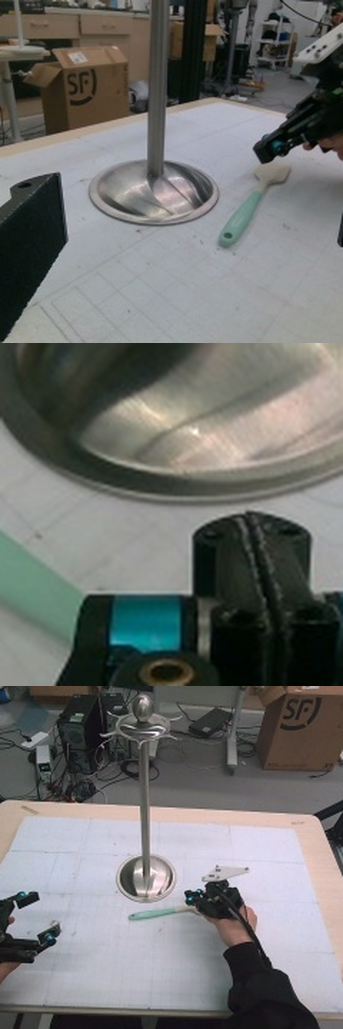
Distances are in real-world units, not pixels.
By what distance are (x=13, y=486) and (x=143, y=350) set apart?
2.35 inches

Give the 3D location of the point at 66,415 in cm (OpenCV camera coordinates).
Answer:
(-3.1, -2.9, 19.1)

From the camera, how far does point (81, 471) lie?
7.00 inches

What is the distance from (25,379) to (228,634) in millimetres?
151

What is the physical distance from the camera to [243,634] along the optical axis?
0.237 feet

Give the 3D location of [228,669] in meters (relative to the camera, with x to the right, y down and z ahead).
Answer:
(0.007, 0.018, 0.073)

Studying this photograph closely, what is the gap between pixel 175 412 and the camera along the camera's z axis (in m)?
0.18

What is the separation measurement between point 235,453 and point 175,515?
0.02 m

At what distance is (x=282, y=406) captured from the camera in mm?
179

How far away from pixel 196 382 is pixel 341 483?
5.2 cm

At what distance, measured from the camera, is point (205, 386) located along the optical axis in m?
0.19

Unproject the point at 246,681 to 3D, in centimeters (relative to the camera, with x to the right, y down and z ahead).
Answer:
(0.9, 1.9, 7.3)

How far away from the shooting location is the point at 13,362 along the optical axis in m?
0.21

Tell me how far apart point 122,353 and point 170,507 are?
0.198 ft

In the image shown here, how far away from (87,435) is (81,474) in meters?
0.01

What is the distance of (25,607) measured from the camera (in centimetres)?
15.3

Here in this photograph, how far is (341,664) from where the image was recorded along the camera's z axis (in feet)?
0.24

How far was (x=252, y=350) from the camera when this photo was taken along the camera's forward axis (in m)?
0.19
